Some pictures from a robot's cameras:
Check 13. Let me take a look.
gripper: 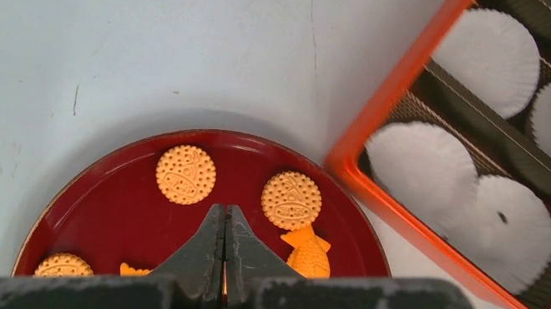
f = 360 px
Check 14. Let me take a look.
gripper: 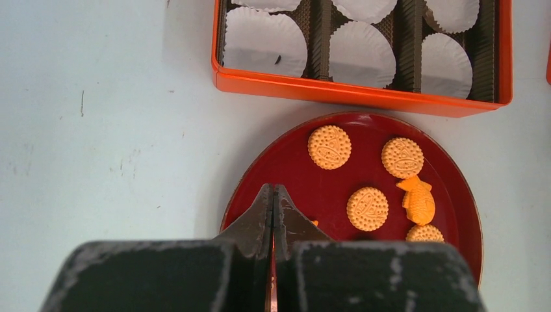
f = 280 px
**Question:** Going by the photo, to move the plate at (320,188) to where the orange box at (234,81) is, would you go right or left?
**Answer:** left

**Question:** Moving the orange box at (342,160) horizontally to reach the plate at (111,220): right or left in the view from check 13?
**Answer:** left

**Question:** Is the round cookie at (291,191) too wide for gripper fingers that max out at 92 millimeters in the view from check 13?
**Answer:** no

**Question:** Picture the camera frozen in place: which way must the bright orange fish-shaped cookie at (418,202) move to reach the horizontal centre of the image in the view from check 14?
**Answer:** left

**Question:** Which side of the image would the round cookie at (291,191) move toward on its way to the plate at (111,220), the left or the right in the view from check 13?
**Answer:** left

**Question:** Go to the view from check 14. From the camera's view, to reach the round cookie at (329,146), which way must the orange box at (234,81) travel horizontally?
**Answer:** right

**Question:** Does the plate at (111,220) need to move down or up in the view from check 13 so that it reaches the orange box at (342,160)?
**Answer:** up

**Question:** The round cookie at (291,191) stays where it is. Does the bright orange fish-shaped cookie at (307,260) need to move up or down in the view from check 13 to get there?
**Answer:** up

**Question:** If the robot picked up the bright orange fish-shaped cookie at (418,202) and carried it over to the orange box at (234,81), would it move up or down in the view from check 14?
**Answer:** up

